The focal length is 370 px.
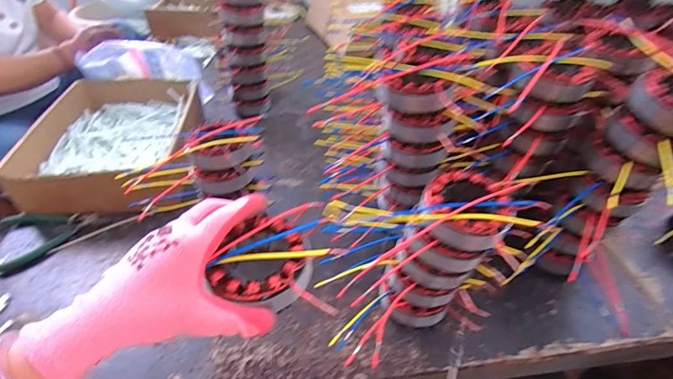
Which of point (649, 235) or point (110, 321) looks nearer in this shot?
point (110, 321)

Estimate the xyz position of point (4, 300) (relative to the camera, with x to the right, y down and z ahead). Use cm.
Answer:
(-42.8, 14.2, 48.0)

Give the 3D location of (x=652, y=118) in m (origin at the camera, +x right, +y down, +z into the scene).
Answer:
(0.334, -0.074, 0.393)

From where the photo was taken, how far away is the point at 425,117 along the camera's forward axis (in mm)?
422

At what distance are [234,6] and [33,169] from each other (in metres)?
0.446

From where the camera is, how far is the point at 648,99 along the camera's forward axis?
395mm

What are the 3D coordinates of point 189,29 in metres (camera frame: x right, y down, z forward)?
(-0.480, -0.521, 1.216)

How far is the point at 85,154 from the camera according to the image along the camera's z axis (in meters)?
0.666

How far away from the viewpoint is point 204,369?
1.399 ft

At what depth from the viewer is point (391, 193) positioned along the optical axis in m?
0.522

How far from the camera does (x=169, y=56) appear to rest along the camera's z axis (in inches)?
30.97

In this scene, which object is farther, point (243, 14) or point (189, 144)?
point (243, 14)

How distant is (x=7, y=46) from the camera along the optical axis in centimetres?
86.6

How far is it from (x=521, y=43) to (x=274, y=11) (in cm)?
107.7

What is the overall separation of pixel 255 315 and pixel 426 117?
0.277m

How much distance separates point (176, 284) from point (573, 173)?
1.524ft

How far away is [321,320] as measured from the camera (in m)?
0.479

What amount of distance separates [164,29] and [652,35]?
1206 millimetres

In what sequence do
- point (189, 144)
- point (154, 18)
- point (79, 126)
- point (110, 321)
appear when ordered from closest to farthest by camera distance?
1. point (110, 321)
2. point (189, 144)
3. point (79, 126)
4. point (154, 18)

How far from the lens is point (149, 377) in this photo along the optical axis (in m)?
0.418

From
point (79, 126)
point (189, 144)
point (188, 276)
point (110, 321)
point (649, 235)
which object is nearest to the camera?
point (110, 321)

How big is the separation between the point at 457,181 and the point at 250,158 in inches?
11.20

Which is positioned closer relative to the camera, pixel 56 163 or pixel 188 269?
pixel 188 269
